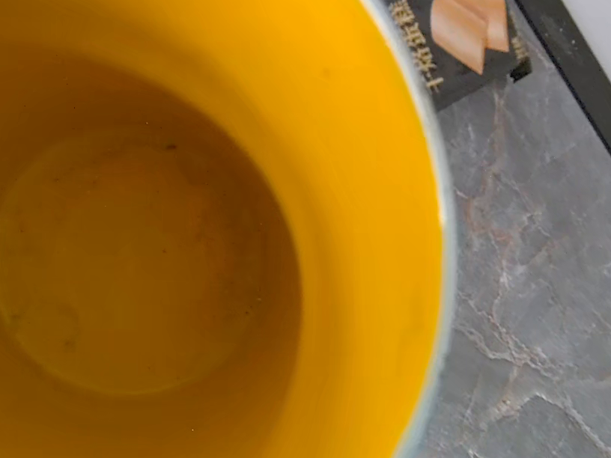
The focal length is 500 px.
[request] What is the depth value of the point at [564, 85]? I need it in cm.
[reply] 21.0 cm
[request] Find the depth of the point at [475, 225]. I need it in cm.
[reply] 19.6 cm
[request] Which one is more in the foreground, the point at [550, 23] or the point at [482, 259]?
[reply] The point at [482, 259]
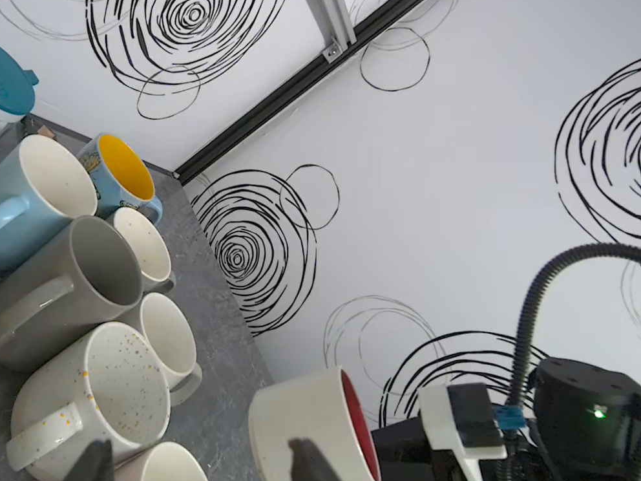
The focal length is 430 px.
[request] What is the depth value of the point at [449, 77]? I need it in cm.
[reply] 83.1 cm
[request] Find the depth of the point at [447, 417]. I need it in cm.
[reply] 34.3 cm
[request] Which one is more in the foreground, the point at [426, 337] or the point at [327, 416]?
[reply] The point at [327, 416]
